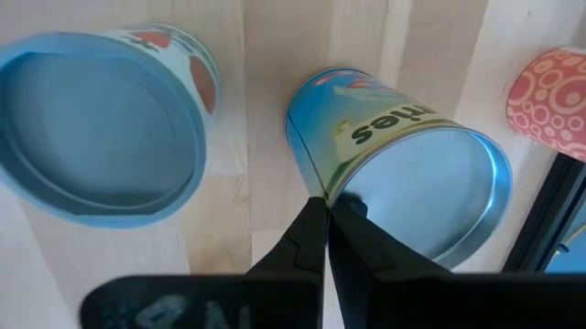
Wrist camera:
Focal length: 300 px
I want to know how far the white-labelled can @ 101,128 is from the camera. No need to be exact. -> 4 in
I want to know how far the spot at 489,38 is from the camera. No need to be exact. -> 7 in
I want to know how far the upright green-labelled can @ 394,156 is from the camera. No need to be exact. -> 4 in
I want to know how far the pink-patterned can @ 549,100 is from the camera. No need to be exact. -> 7 in
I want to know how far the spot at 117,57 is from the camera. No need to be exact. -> 3 in
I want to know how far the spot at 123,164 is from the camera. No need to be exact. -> 4 in
